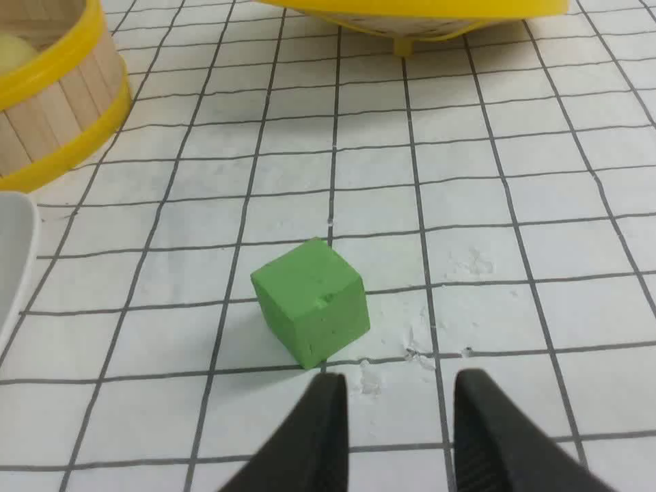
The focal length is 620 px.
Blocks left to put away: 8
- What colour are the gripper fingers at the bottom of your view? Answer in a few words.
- They are black.
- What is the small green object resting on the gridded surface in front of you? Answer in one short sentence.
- It is a cube-shaped block.
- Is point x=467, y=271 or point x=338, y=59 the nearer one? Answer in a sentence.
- Point x=467, y=271 is nearer the lens.
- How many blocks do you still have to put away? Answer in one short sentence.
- I still have 8 blocks to put away.
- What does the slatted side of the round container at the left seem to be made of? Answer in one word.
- Wood
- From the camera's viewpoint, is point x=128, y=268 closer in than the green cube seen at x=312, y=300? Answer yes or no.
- no
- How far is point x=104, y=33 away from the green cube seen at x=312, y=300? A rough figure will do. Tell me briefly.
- About 25 centimeters.
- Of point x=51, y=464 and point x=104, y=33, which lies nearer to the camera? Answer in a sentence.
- That would be point x=51, y=464.
